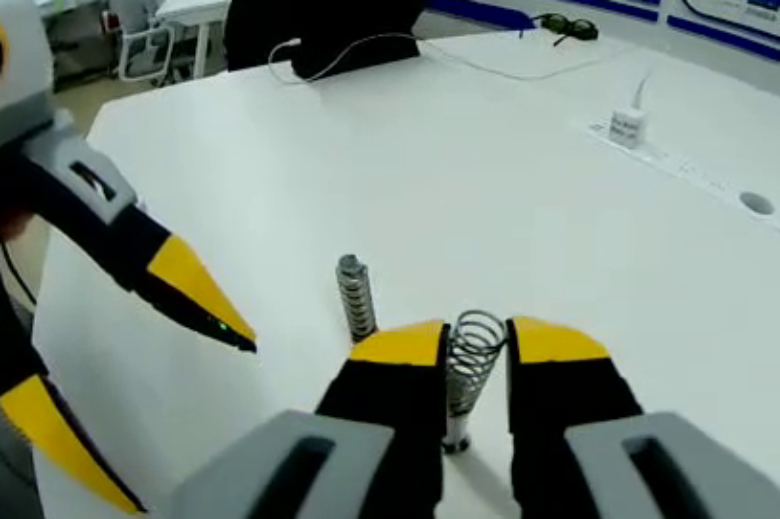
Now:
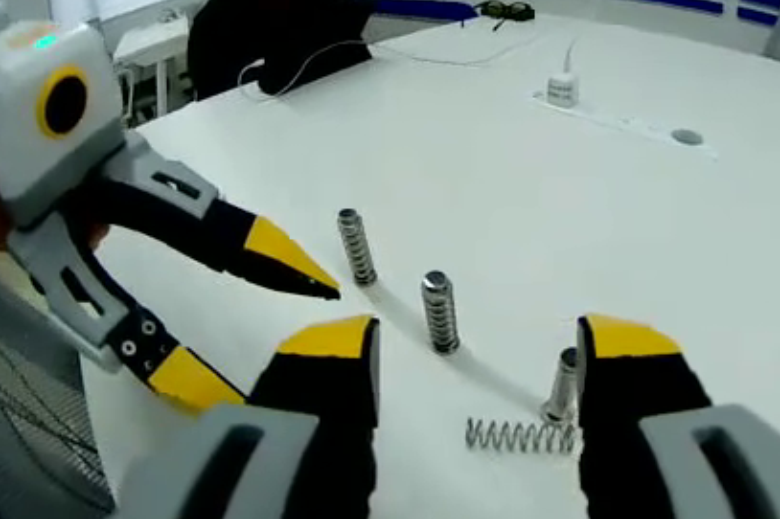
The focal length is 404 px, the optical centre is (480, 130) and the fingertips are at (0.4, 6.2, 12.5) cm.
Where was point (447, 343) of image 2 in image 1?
[457, 441]
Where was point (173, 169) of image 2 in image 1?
[95, 161]
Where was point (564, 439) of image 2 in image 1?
out of view
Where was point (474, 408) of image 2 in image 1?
out of view
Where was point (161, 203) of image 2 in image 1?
[72, 198]
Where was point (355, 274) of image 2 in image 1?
[352, 331]
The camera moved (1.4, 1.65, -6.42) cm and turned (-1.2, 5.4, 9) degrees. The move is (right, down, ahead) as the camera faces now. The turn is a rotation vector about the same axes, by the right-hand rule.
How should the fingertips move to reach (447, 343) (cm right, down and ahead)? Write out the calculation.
Match in image 1: (457, 441)
Lens distortion: too large to triangulate
Depth ≈ 20.3 cm
Right of the camera ≈ -1.8 cm
Down from the camera ≈ 11.9 cm
Offset = (right, down, depth) − fingertips = (-1.8, 11.9, 20.3) − (0.4, 6.2, 12.5) = (-2.2, 5.7, 7.8) cm
Would closing now pinch that exact spot? no
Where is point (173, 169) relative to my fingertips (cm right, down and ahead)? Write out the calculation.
Match in image 1: (95, 161)
Lens distortion: too large to triangulate
Depth ≈ 15.0 cm
Right of the camera ≈ -14.5 cm
Down from the camera ≈ 1.8 cm
Offset = (right, down, depth) − fingertips = (-14.5, 1.8, 15.0) − (0.4, 6.2, 12.5) = (-14.9, -4.4, 2.5) cm
Would closing now pinch that exact spot? no
